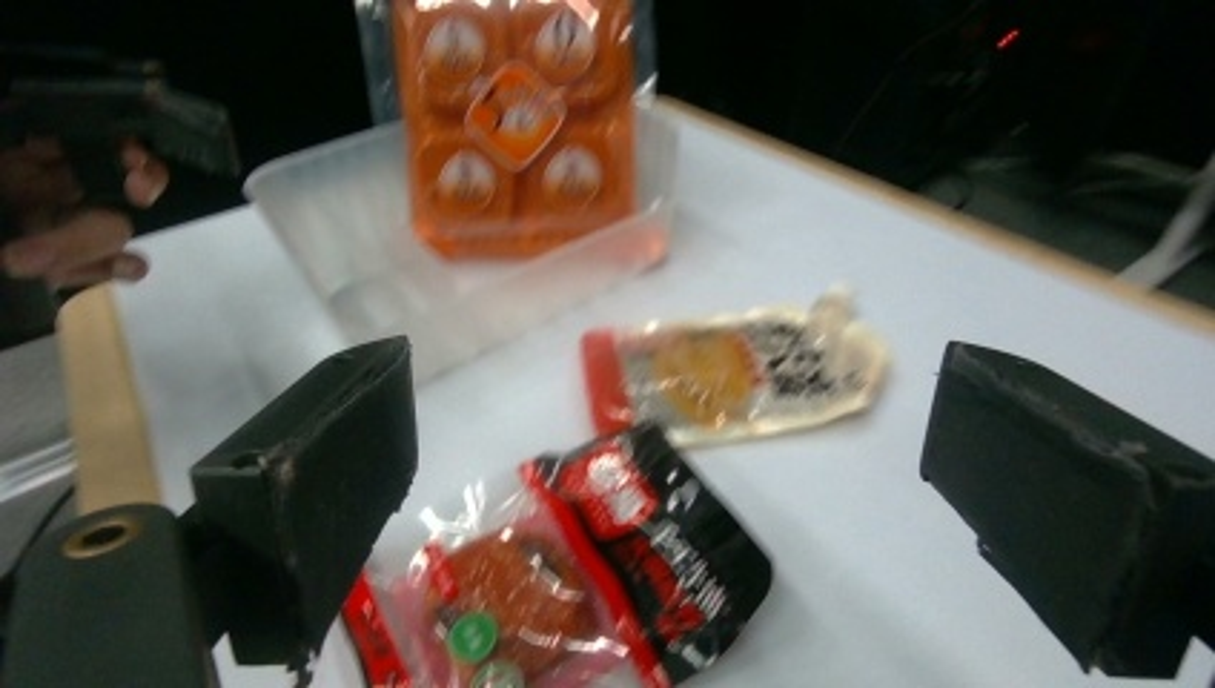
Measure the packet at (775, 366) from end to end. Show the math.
Physical size ~ 16.1 cm
Opposite edges: (587, 397), (887, 348)
Size in the image = sqrt((887 - 587)**2 + (397 - 348)**2) = 304 px
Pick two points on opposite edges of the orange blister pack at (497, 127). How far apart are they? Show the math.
Physical size ~ 14.3 cm
Opposite edges: (407, 130), (630, 125)
Size in the image = sqrt((630 - 407)**2 + (130 - 125)**2) = 223 px
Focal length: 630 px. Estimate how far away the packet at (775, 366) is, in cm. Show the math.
Distance from the camera = focal length * physical size / size in the image = 630 * 16.1 / 304 = 33.4 cm
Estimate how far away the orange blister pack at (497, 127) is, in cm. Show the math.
Distance from the camera = focal length * physical size / size in the image = 630 * 14.3 / 223 = 40.4 cm
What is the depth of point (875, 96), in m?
1.456
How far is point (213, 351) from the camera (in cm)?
38.4
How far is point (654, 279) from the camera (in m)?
0.418
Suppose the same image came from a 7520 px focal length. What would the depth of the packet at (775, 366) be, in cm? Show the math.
Distance from the camera = focal length * physical size / size in the image = 7520 * 16.1 / 304 = 398.3 cm
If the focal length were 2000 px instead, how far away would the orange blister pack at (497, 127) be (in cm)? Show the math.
Distance from the camera = focal length * physical size / size in the image = 2000 * 14.3 / 223 = 128.3 cm
